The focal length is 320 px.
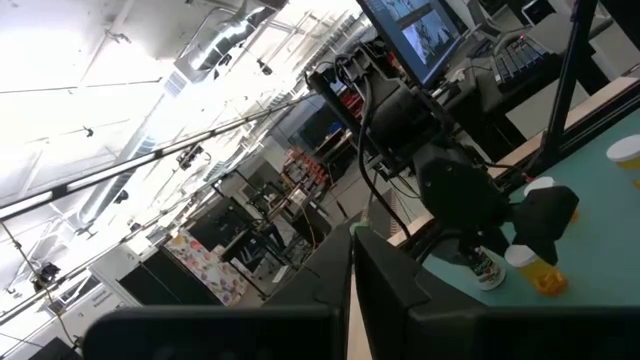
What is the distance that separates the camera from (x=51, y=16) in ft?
7.253

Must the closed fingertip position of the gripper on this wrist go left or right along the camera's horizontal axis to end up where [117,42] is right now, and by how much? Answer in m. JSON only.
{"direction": "left", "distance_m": 1.803}

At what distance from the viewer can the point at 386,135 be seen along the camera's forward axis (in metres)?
0.364

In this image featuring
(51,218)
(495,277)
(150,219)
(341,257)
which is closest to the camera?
(341,257)

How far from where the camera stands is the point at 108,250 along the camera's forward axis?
4.293m

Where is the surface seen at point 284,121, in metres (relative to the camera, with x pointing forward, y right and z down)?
(4.677, -0.553, -0.887)

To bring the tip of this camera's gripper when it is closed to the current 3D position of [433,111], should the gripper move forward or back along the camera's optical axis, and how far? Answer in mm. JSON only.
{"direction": "forward", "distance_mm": 232}

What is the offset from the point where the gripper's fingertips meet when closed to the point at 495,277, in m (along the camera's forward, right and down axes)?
(0.374, 0.250, 0.123)

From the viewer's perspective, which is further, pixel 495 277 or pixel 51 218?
pixel 51 218

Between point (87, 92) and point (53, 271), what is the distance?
2.490 metres

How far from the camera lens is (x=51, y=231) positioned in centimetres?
380.1

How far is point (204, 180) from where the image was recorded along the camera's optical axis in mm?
4556

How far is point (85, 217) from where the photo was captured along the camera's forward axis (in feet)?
13.190

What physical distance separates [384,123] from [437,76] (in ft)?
2.718

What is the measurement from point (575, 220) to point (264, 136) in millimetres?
4410

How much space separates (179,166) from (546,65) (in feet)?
14.623

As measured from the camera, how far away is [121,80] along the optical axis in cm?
318.0

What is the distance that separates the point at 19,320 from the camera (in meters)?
3.592

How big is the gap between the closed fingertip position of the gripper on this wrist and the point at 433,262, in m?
0.612

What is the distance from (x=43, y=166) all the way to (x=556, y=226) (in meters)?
4.063

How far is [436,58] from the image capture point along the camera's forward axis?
110.5 cm

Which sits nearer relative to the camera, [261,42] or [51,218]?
[51,218]

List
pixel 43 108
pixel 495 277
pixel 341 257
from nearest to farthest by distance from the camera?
pixel 341 257
pixel 495 277
pixel 43 108

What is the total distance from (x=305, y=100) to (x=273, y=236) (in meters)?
2.004

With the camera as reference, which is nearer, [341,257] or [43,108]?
[341,257]

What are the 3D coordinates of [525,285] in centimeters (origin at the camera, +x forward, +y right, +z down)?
(44.6, 28.2, 14.3)

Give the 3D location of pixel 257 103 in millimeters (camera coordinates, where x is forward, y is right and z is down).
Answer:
(4632, -935, -1138)
